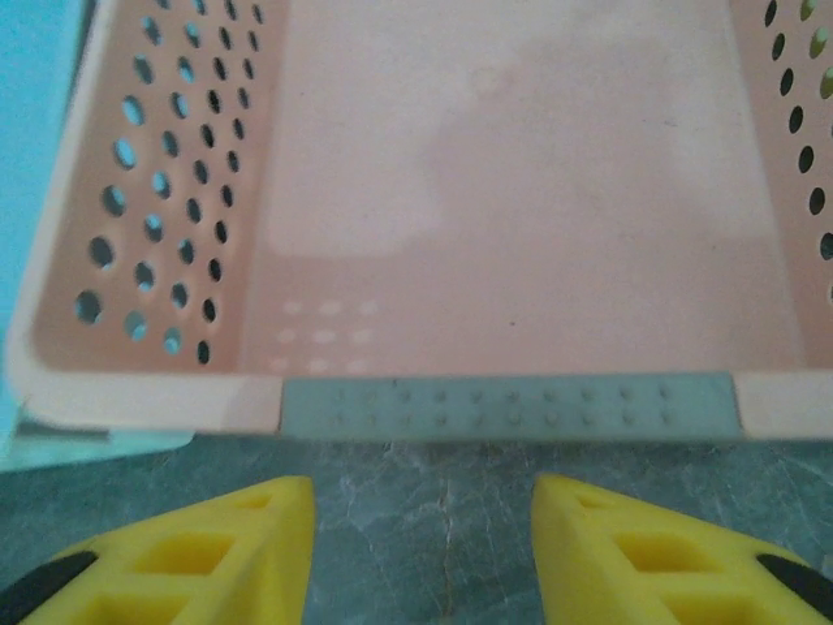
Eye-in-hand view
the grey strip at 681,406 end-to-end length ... 3 inches
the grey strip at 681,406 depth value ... 3 inches
